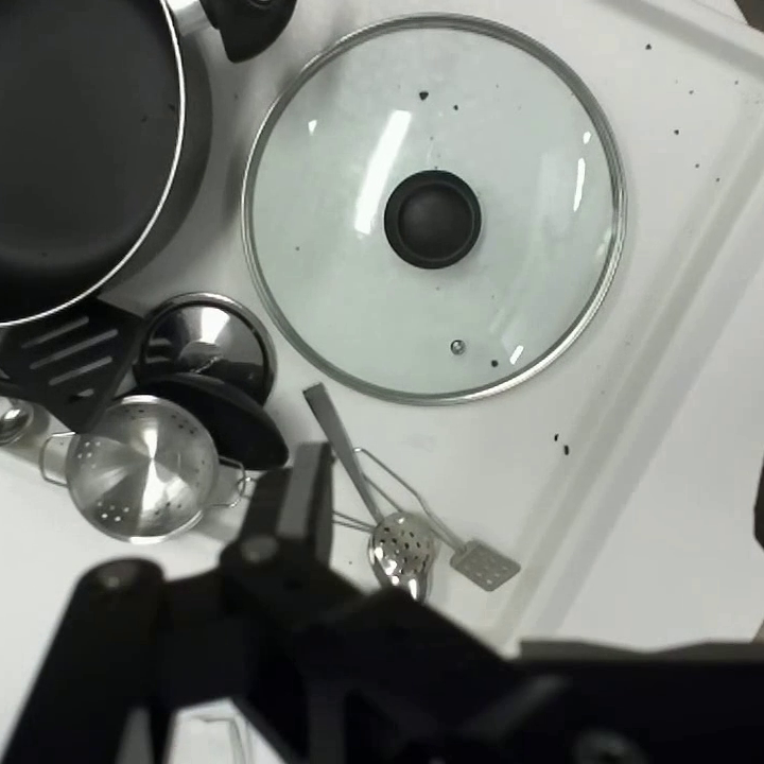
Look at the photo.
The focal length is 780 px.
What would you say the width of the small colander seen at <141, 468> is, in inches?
Approx. 4.0in
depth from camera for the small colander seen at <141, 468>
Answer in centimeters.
Approx. 50.3cm
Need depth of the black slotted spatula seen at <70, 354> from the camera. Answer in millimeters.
Approx. 504mm
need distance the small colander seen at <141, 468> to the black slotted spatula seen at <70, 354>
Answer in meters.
Approx. 0.087m
